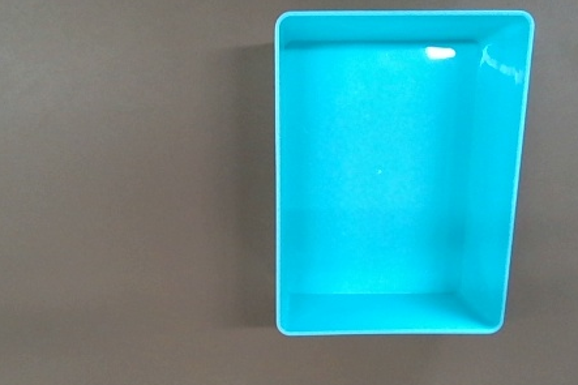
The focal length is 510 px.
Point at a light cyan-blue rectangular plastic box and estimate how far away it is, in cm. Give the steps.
Pixel: (401, 106)
Edges: (277, 172), (518, 172)
Apparent size = 518 - 277 = 241 px
True size ≈ 25.8 cm
Depth = focal length × true size / apparent size = 510 × 25.8 / 241 = 54.6 cm
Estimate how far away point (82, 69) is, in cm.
56.9
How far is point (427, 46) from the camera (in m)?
0.56
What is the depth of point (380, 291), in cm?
62.9
